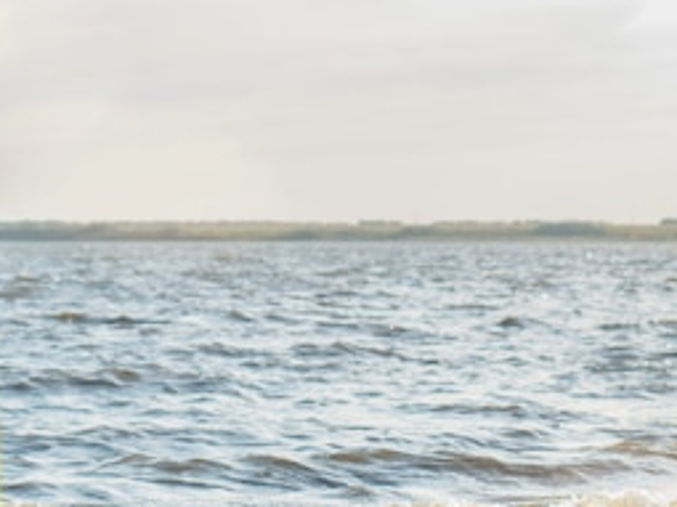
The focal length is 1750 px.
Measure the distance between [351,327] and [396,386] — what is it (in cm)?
776

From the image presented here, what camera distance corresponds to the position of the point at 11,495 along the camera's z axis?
29.8ft

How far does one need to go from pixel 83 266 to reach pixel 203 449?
44717 mm

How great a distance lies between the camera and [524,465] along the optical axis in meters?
10.5

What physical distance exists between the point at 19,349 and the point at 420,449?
9.06 metres

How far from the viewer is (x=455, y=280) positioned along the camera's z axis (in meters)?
43.0

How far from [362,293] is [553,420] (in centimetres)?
2163

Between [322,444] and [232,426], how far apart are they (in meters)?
1.09

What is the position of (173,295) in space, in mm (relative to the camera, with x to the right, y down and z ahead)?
(-3072, 798, 32617)

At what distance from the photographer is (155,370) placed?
52.3 feet

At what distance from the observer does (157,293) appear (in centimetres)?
3371

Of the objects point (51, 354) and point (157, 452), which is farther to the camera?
point (51, 354)

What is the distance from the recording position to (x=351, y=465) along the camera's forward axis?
10.4 m

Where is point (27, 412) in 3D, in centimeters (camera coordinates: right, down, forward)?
(-228, 117, 1274)

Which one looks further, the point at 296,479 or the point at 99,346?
the point at 99,346

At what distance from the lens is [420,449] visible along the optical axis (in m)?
11.0

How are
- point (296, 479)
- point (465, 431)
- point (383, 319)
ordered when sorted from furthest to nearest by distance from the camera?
point (383, 319)
point (465, 431)
point (296, 479)

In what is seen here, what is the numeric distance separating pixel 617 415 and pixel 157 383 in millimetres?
3865

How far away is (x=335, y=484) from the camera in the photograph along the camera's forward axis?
975 centimetres

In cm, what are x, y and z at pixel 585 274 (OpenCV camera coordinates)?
(681, 58, 4959)

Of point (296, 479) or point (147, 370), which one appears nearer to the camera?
point (296, 479)

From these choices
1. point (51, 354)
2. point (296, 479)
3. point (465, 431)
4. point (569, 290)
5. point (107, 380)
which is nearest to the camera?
point (296, 479)

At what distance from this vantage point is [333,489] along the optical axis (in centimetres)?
962
